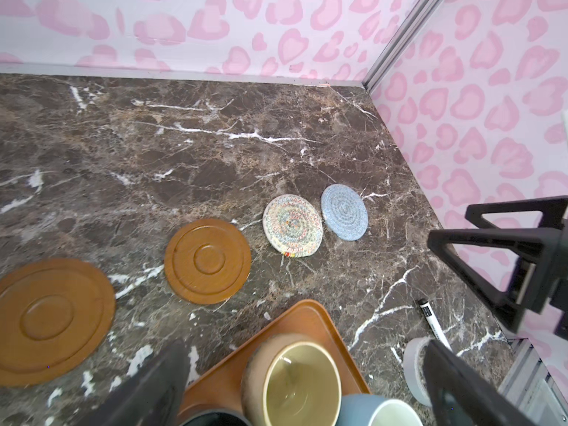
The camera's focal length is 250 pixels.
how much do we shift the wrist sideways to center the fingers on the brown coaster at 38,321
A) left by 0.258 m B) right by 0.258 m
-> A
Move the jaws to point at the light blue cup: how far each way?
A) left by 0.070 m and down by 0.197 m B) right by 0.070 m and down by 0.197 m C) left by 0.070 m and up by 0.197 m D) right by 0.070 m and up by 0.197 m
-> B
how much left or right till im lined up with the marker pen
A) left by 0.237 m B) right by 0.237 m
-> B
Report the distance the brown coaster at 38,321 lies ahead of the fingertips along the gripper's heading.
A) 0.114 m B) 0.179 m C) 0.046 m D) 0.072 m
-> A
How far forward is the light blue cup, measured from the fingertips along where the gripper points?
A) 0.036 m B) 0.077 m C) 0.161 m
-> B
